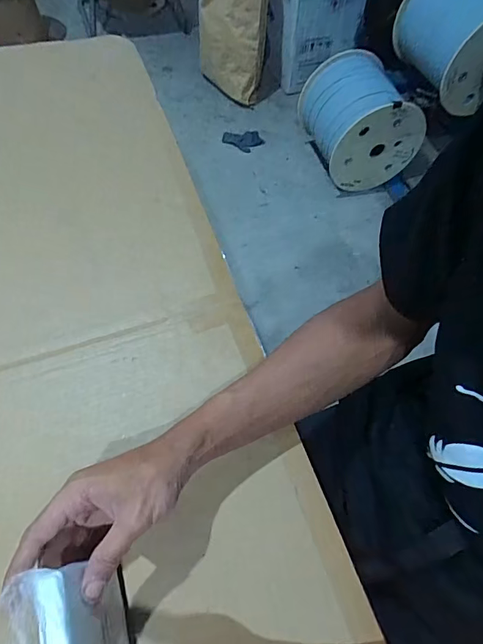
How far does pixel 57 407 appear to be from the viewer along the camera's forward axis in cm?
46.1

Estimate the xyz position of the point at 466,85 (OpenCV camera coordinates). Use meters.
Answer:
(0.706, -0.742, 1.366)

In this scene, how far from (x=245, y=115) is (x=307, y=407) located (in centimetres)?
168.4

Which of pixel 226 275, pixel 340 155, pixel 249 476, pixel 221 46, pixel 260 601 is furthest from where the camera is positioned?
pixel 221 46

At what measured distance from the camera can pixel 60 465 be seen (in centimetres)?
42.5

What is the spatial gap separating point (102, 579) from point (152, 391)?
18.8 centimetres

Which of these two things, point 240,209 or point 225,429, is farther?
point 240,209

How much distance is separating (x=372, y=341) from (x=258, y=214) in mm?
1179

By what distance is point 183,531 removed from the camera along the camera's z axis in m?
0.399

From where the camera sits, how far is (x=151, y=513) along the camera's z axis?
33.3 centimetres

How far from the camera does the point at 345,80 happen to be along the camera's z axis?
57.53 inches

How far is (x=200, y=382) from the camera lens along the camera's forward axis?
0.472 metres

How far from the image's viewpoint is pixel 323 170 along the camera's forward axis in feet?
5.558

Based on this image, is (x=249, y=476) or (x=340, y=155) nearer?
(x=249, y=476)

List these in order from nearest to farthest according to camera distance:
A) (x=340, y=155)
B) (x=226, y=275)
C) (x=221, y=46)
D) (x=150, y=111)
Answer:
(x=226, y=275), (x=150, y=111), (x=340, y=155), (x=221, y=46)

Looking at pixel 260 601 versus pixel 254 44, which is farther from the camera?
pixel 254 44

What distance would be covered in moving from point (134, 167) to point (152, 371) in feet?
1.133

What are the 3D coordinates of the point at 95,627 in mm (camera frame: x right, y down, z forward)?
(-105, 219, 312)

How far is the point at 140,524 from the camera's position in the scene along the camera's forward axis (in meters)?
0.330

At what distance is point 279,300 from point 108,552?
3.560ft

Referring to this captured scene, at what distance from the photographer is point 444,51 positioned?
1.423 meters

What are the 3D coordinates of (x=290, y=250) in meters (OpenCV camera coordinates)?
(0.166, -0.241, 1.469)

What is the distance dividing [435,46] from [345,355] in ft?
4.800
